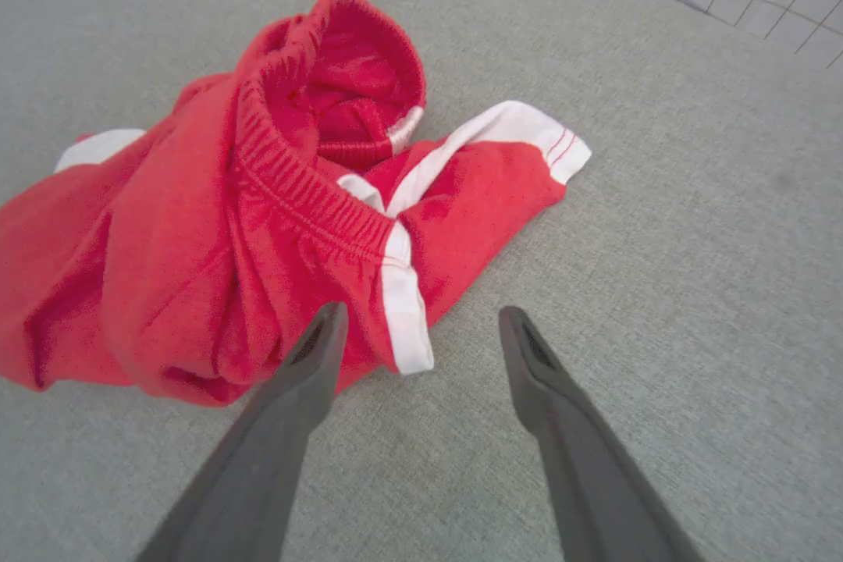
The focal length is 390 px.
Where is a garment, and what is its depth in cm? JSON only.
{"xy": [157, 268], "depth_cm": 10.5}
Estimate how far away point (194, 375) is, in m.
0.124
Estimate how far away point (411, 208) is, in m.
0.149
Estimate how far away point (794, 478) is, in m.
0.125
